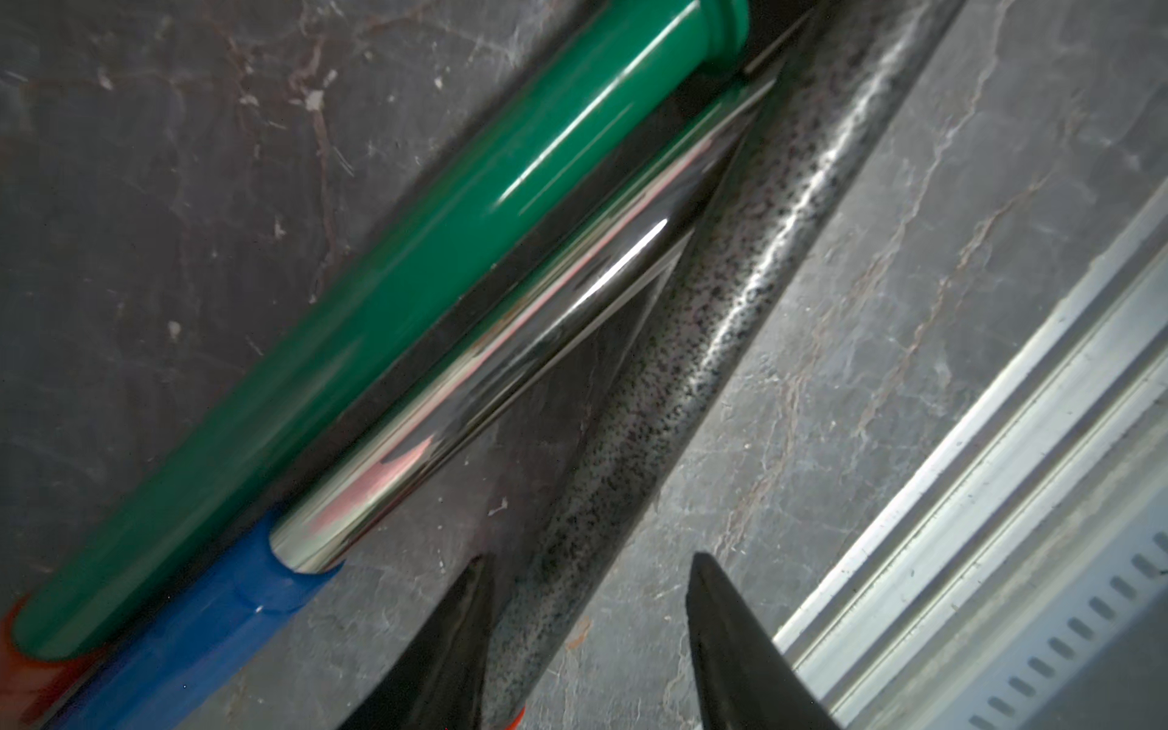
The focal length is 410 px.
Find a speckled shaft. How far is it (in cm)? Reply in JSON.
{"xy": [870, 41], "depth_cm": 6.9}
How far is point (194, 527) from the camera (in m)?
0.11
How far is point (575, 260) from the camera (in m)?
0.10
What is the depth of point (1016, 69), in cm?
11.7
